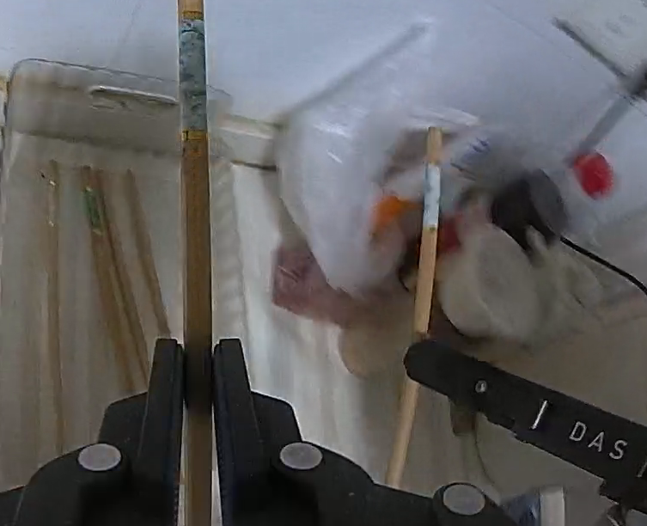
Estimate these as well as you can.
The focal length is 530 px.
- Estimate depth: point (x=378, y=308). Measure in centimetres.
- about 41.7 cm
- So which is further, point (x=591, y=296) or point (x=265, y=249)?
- point (x=265, y=249)
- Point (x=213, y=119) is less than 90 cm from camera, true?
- yes
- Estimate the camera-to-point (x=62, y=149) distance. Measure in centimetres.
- about 34.6 cm
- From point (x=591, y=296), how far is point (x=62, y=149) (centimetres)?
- about 41.0 cm
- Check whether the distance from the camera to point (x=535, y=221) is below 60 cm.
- yes
